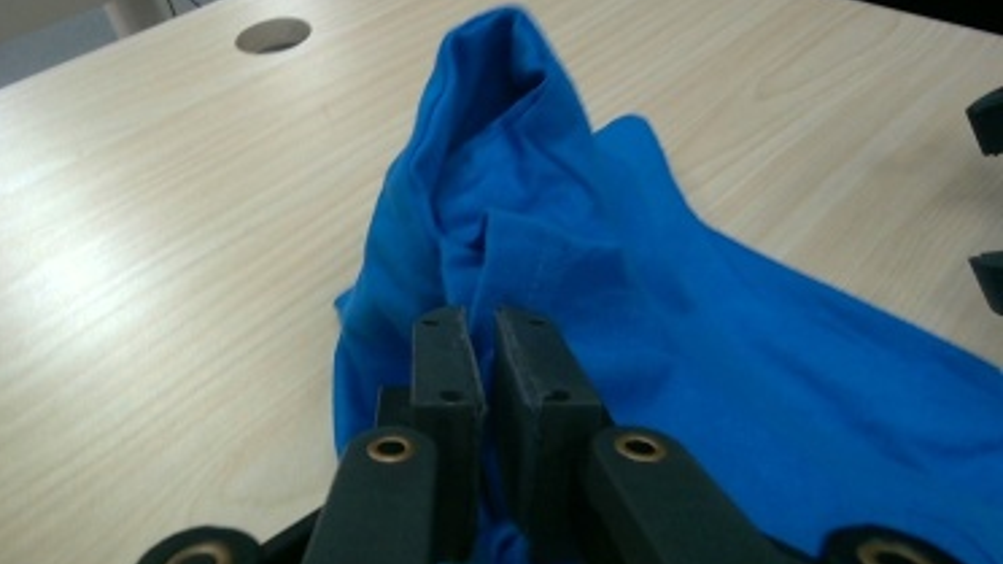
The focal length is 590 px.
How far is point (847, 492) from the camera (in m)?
0.159
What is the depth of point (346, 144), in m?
0.294
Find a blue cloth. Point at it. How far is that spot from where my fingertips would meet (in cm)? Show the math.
Where the fingertips would meet: at (481, 352), depth ≈ 11.4 cm
Blue cloth: at (834, 414), depth ≈ 17.7 cm
Forward = object depth − fingertip depth = 17.7 − 11.4 = 6.3 cm
Right of the fingertips ≈ 11.3 cm
Down from the fingertips ≈ 2.3 cm
Distance = √(forward² + right² + down²) = √(6.3² + 11.3² + 2.3²) = 13.1 cm
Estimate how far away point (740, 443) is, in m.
0.170
